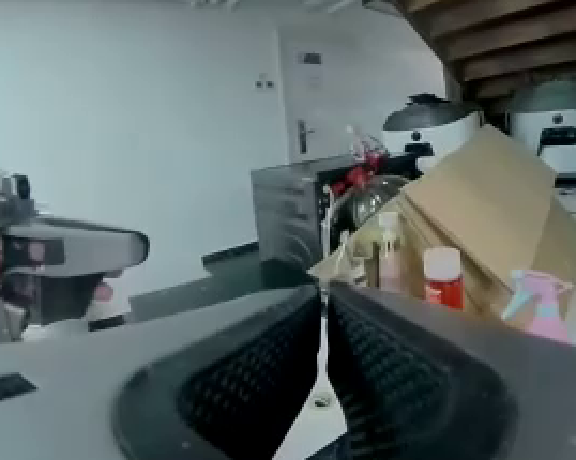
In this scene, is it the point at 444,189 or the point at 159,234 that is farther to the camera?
the point at 159,234

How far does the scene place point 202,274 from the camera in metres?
2.90

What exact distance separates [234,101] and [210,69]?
1.171 feet

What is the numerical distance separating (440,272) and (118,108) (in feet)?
8.42

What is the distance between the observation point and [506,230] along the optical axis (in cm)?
54.3

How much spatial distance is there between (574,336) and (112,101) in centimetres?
287.9

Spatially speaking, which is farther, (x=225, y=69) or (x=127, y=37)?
(x=225, y=69)

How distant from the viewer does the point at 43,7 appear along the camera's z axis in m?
1.77

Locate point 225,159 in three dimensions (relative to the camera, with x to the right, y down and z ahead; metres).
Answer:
(-0.557, -0.602, 2.789)

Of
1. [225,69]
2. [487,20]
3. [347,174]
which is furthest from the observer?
[225,69]

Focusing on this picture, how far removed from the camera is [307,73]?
299.7 cm

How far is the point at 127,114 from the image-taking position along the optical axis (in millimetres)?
2307

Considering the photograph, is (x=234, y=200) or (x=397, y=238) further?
(x=234, y=200)

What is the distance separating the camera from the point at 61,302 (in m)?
0.25

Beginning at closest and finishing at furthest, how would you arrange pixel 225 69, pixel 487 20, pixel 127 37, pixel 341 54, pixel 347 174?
pixel 347 174 < pixel 487 20 < pixel 127 37 < pixel 225 69 < pixel 341 54

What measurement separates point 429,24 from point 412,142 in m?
1.19

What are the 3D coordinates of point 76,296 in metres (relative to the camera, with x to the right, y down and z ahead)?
(-0.169, 0.061, 0.248)

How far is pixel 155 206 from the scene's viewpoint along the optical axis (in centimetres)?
257.8

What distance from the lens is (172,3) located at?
221.7 cm

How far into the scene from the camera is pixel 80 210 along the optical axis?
7.535ft

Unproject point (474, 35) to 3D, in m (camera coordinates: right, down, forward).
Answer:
(1.437, -1.414, 1.876)

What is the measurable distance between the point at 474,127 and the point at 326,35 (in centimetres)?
225.8

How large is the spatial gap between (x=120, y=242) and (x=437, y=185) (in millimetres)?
532
